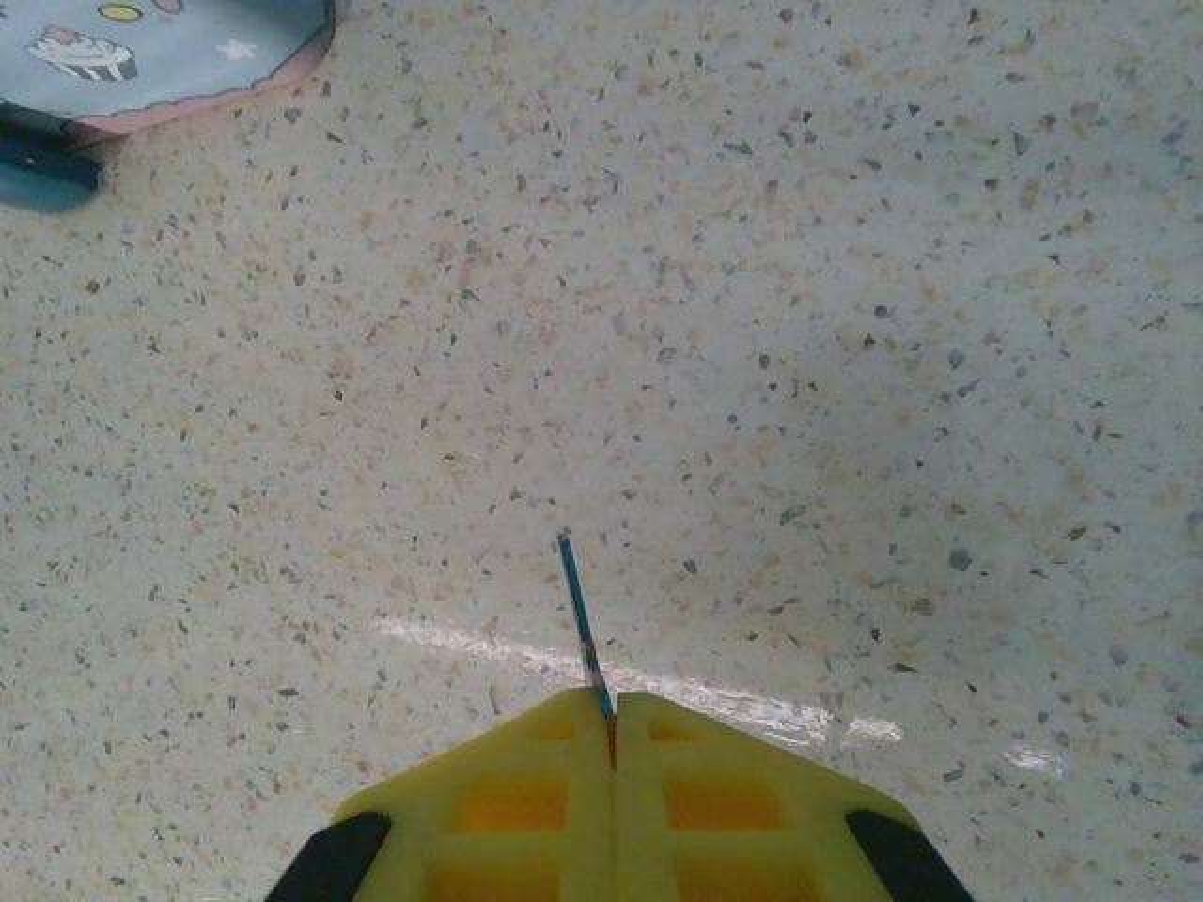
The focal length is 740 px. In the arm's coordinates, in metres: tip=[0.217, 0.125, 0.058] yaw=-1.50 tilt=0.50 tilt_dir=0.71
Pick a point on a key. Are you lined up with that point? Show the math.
Key: pixel (578, 611)
Where the gripper would land: (693, 623)
Gap right in the image ≈ -0.023 m
Gap up in the image ≈ 0.001 m
Image right, in the arm's axes = (cos(yaw), sin(yaw)) = (cos(-1.50), sin(-1.50)) = (0.071, -0.997)
Image up, in the arm's axes = (-sin(yaw), cos(yaw)) = (0.997, 0.071)
Move = gap right × image right + gap up × image up = -0.023 × (0.071, -0.997) + 0.001 × (0.997, 0.071) = (-0.001, 0.023) m
Target = tip + move = (0.217, 0.125) + (-0.001, 0.023) = (0.216, 0.148) m
Length of the move = √((-0.001)² + 0.023²) = 0.023 m
Lined up (within 0.02 m)? 0.023 ≥ 0.02, so no
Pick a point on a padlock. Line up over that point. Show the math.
Padlock: pixel (38, 166)
Where the gripper would land: (693, 623)
Gap right in the image ≈ -0.147 m
Gap up in the image ≈ 0.098 m
Image right, in the arm's axes = (cos(yaw), sin(yaw)) = (cos(-1.50), sin(-1.50)) = (0.071, -0.997)
Image up, in the arm's axes = (-sin(yaw), cos(yaw)) = (0.997, 0.071)
Move = gap right × image right + gap up × image up = -0.147 × (0.071, -0.997) + 0.098 × (0.997, 0.071) = (0.087, 0.154) m
Target = tip + move = (0.217, 0.125) + (0.087, 0.154) = (0.304, 0.279) m
Length of the move = √(0.087² + 0.154²) = 0.177 m
Already lined up (within 0.02 m)? 0.177 ≥ 0.02, so no
